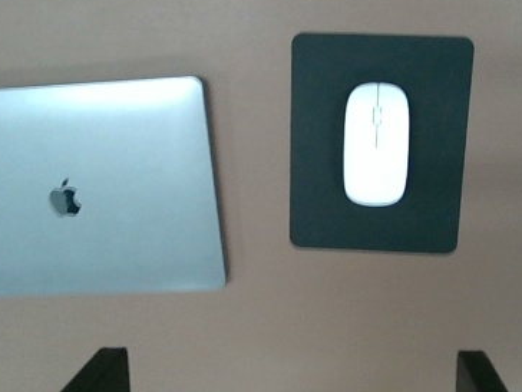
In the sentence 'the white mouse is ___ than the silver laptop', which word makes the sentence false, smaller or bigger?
bigger
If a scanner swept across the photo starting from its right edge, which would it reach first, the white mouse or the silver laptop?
the white mouse
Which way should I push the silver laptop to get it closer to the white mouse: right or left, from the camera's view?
right
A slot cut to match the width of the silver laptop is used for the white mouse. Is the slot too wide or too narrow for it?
too wide
